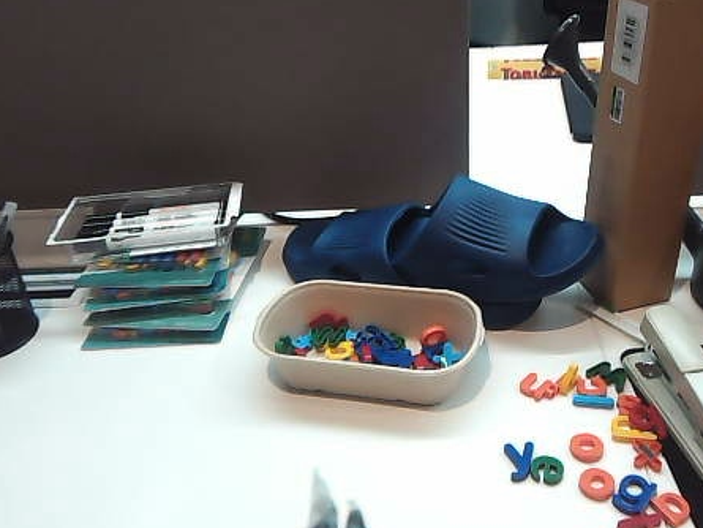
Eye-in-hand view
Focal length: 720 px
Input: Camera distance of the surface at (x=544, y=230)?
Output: 65.4cm
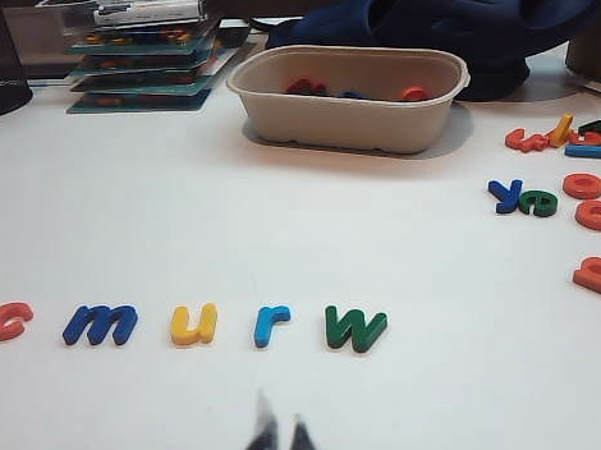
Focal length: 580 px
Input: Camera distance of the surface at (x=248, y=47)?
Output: 67.8cm
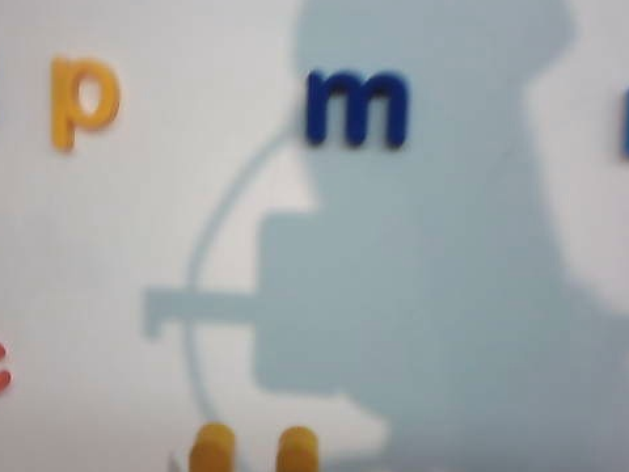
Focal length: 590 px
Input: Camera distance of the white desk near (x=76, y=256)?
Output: 22.1cm
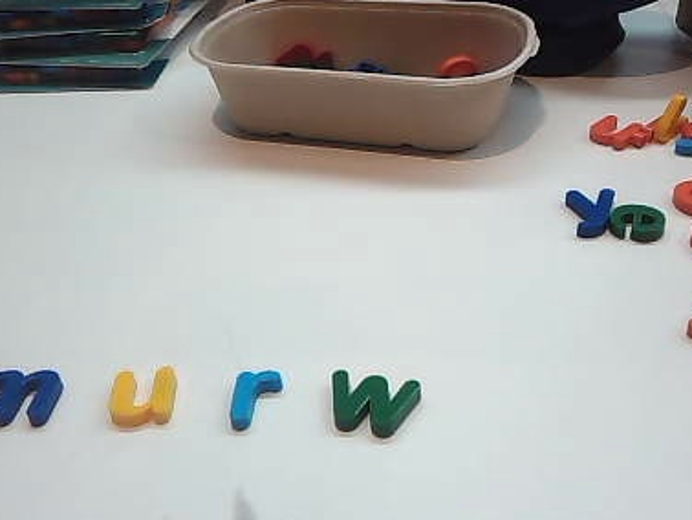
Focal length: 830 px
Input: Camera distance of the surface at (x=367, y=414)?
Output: 29.5cm
